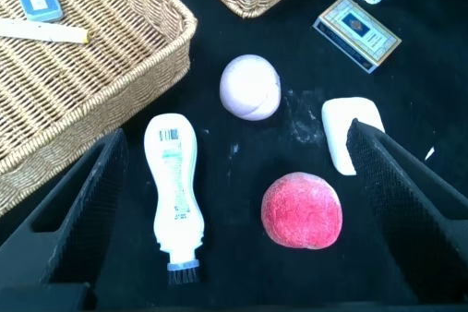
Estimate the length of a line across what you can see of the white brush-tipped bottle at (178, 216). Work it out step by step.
True span ≈ 14.7 cm
Opposite edges: (166, 113), (186, 282)
Span in pixels = √((186 − 166)² + (282 − 113)²) = 170 px
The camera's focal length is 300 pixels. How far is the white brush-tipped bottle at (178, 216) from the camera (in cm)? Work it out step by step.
Distance = focal length × true span / span in pixels = 300 × 14.7 / 170 = 25.9 cm
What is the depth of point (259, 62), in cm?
29.1
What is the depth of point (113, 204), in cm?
10.2
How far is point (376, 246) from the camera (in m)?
0.30
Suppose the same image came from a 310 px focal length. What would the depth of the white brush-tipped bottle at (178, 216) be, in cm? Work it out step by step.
Distance = focal length × true span / span in pixels = 310 × 14.7 / 170 = 26.8 cm
